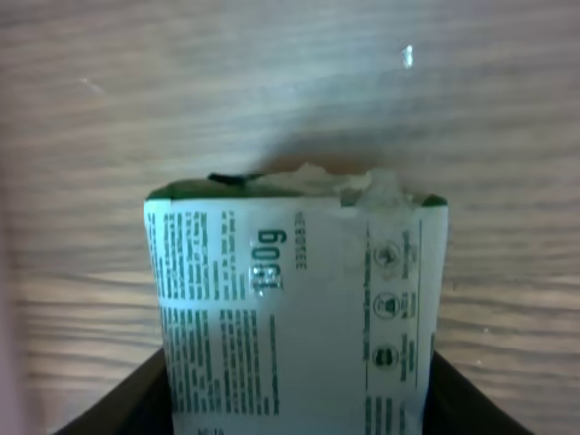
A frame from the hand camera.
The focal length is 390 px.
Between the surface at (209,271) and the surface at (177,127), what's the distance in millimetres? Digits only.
91
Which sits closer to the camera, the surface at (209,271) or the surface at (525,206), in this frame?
surface at (209,271)
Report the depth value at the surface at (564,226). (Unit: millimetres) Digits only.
139
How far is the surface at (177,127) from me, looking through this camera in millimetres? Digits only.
144
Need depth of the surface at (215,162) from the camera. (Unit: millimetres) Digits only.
145
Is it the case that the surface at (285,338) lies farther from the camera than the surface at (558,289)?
no
